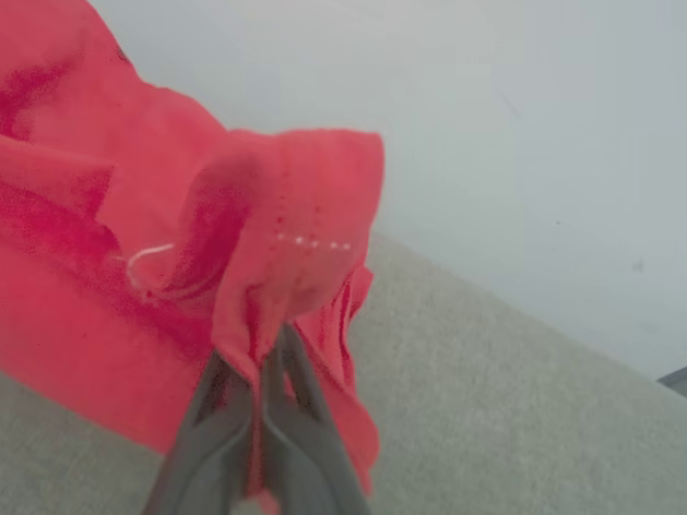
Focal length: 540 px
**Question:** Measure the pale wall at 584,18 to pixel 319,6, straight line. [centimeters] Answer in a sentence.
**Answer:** The pale wall at 584,18 and pixel 319,6 sit about 15 cm from each other.

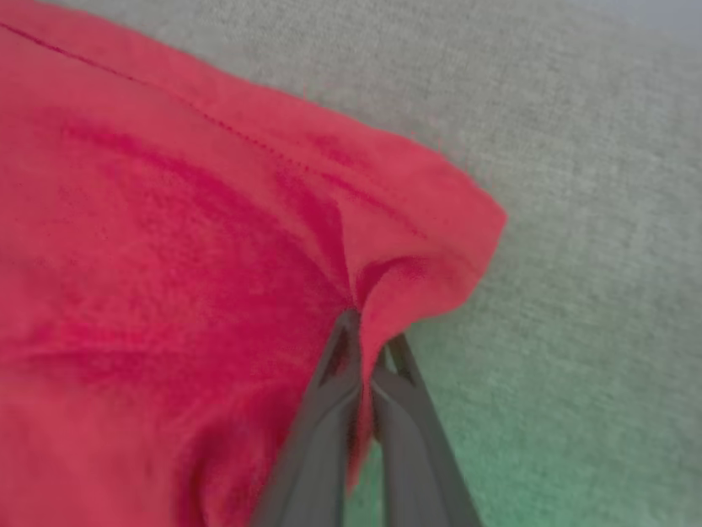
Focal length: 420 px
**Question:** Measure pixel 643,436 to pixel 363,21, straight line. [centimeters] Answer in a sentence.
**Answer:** Pixel 643,436 and pixel 363,21 sit about 16 cm from each other.

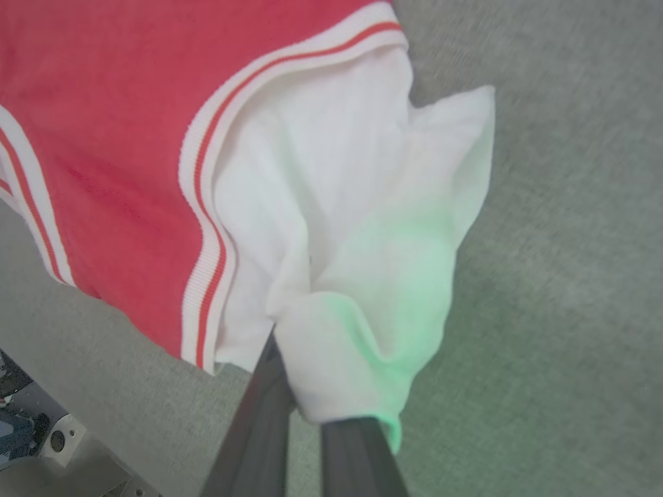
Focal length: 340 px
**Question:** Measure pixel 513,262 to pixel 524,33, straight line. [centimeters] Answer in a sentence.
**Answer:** Pixel 513,262 and pixel 524,33 sit about 9 cm from each other.

